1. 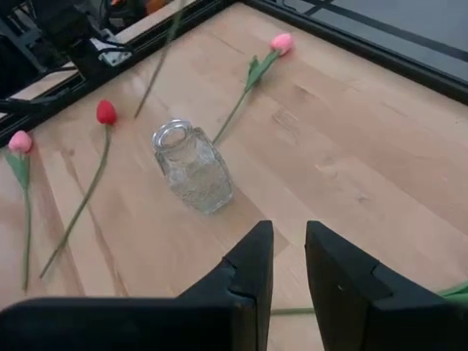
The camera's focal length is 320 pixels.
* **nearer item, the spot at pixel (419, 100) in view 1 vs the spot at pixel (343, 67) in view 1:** The spot at pixel (419, 100) in view 1.
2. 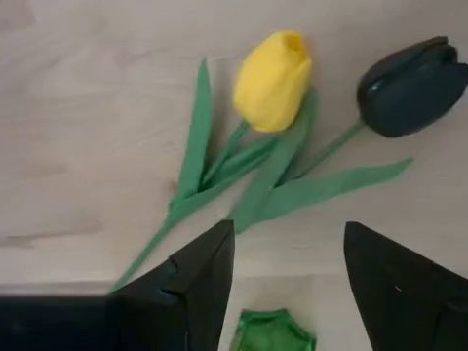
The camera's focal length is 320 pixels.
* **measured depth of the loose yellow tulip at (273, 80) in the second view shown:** 0.135 meters.
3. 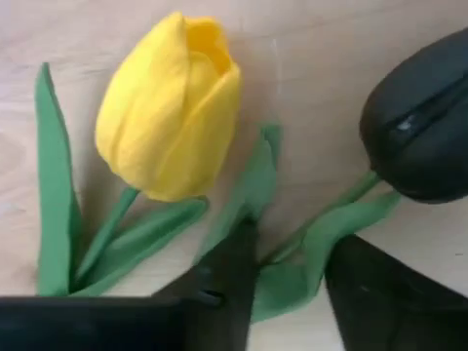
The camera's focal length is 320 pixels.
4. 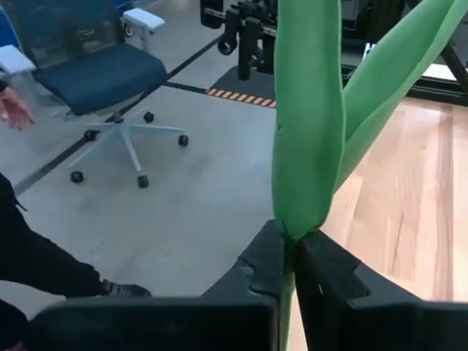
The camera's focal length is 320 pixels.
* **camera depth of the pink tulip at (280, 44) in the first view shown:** 0.556 meters.
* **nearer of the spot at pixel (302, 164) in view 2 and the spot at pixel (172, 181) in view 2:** The spot at pixel (302, 164) in view 2.
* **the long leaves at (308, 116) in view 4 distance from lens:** 0.087 meters.
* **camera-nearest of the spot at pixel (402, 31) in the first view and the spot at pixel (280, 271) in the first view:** The spot at pixel (280, 271) in the first view.
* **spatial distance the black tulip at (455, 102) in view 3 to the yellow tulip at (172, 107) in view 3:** 0.055 meters.
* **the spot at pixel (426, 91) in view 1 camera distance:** 0.421 meters.
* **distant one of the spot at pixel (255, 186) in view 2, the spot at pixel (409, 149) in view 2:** The spot at pixel (255, 186) in view 2.
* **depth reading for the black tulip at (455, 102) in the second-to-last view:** 0.058 meters.
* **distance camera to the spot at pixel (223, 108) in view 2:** 0.179 meters.
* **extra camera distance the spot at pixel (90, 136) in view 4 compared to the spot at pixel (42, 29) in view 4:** 0.530 meters.
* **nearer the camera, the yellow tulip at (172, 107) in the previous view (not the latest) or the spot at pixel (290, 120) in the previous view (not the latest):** The yellow tulip at (172, 107) in the previous view (not the latest).
